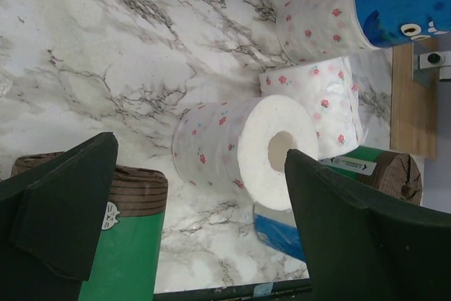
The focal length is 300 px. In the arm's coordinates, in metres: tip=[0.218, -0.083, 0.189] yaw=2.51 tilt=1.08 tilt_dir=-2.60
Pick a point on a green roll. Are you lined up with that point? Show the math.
Green roll: at (115, 240)
Going straight down, the gripper lands at: (94, 150)
Error right in the image ≈ -0.014 m, after correcting for the viewing angle (in raw pixels, the point is right of the landing spot)
Error up in the image ≈ -0.057 m
Image right, in the arm's axes = (cos(yaw), sin(yaw)) = (cos(2.51), sin(2.51)) = (-0.807, 0.590)
Image up, in the arm's axes = (-sin(yaw), cos(yaw)) = (-0.590, -0.807)
Move = error right * image right + error up * image up = -0.014 * (-0.807, 0.590) + (-0.057) * (-0.590, -0.807) = (0.045, 0.038) m
Target = tip + move = (0.218, -0.083) + (0.045, 0.038) = (0.263, -0.045) m
Length of the move = sqrt(0.045^2 + 0.038^2) = 0.059 m
Lined up (within 0.02 m)? 0.059 >= 0.02, so no
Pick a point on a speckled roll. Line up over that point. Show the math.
Speckled roll: at (246, 147)
Going straight down, the gripper lands at: (94, 150)
Error right in the image ≈ 0.093 m
Error up in the image ≈ 0.003 m
Image right, in the arm's axes = (cos(yaw), sin(yaw)) = (cos(2.51), sin(2.51)) = (-0.807, 0.590)
Image up, in the arm's axes = (-sin(yaw), cos(yaw)) = (-0.590, -0.807)
Move = error right * image right + error up * image up = 0.093 * (-0.807, 0.590) + 0.003 * (-0.590, -0.807) = (-0.077, 0.052) m
Target = tip + move = (0.218, -0.083) + (-0.077, 0.052) = (0.141, -0.031) m
Length of the move = sqrt((-0.077)^2 + 0.052^2) = 0.093 m
Lined up before moving (within 0.02 m)? 0.093 >= 0.02, so no
